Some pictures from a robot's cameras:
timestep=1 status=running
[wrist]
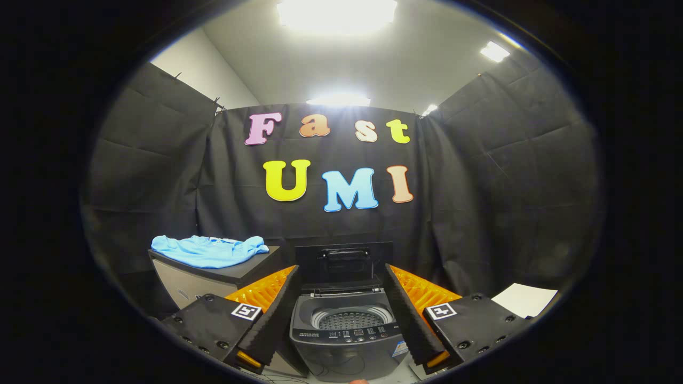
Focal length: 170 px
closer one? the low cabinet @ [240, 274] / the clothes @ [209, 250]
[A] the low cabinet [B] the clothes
[A]
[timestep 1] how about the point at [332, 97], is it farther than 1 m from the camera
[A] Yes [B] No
[A]
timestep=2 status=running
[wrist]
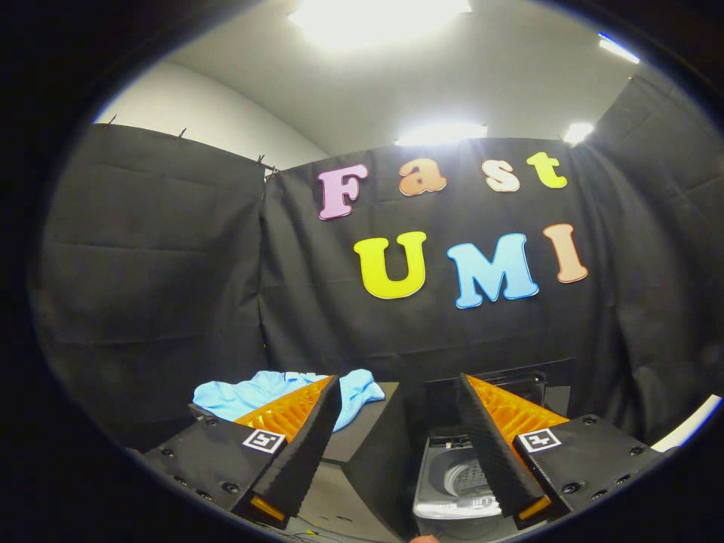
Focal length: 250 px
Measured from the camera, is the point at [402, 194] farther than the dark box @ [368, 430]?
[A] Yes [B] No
[A]
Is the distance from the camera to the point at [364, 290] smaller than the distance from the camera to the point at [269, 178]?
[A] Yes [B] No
[A]
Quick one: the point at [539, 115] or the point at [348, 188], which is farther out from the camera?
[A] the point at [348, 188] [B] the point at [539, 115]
[B]
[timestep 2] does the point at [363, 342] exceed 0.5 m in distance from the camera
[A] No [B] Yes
[B]
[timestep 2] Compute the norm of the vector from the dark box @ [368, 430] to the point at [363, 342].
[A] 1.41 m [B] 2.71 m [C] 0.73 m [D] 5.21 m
[C]
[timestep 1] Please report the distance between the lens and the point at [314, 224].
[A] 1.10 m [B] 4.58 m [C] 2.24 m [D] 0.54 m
[A]
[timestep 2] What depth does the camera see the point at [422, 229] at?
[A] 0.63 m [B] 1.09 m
[B]
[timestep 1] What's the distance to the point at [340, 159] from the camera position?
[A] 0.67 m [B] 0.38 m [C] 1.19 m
[C]
